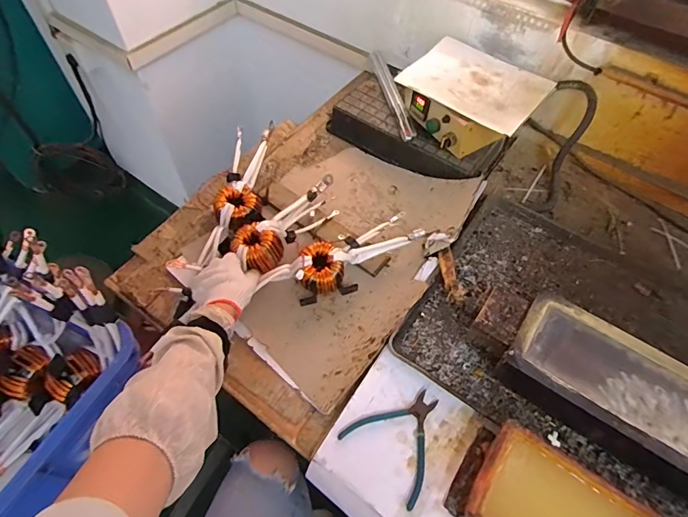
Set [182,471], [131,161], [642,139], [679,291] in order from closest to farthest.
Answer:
[182,471] < [679,291] < [642,139] < [131,161]

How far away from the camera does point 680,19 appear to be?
2.168ft

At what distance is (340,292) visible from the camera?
720mm

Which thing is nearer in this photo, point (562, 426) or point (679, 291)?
point (562, 426)

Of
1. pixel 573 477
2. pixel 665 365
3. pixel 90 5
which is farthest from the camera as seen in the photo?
pixel 90 5

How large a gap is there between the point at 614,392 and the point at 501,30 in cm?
71.6

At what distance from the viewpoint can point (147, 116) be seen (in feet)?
4.23

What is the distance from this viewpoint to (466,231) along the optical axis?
0.77 m

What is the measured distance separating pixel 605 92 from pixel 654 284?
0.37m

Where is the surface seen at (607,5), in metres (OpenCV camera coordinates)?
(0.453, -0.433, 0.703)

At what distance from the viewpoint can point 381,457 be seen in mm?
563

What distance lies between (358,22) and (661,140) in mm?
686

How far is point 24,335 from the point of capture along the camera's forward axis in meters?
0.71

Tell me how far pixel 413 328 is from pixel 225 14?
1061 mm

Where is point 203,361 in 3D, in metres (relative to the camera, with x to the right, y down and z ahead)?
(-0.158, 0.116, 0.460)

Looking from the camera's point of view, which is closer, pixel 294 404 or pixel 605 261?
pixel 294 404

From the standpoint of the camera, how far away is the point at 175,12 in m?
1.13

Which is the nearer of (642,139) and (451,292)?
(451,292)

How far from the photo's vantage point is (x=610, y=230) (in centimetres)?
80.0

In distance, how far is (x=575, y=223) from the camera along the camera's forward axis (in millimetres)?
814

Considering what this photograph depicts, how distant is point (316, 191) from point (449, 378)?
423 millimetres

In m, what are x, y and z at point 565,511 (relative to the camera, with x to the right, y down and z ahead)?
(0.258, 0.295, 0.477)

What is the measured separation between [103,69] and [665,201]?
4.716 feet
